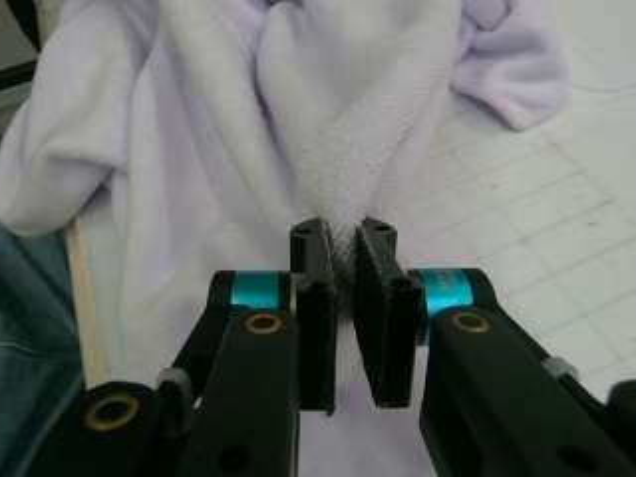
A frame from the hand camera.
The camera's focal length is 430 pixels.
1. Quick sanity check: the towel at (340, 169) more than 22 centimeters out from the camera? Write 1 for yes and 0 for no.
0
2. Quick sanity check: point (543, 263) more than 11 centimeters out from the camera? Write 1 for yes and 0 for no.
1
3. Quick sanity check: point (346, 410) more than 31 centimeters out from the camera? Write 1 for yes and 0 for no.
0
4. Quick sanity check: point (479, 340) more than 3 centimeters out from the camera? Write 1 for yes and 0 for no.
1
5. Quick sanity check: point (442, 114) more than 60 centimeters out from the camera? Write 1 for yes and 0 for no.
0
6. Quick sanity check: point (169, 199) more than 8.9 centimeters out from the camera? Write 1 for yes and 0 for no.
1
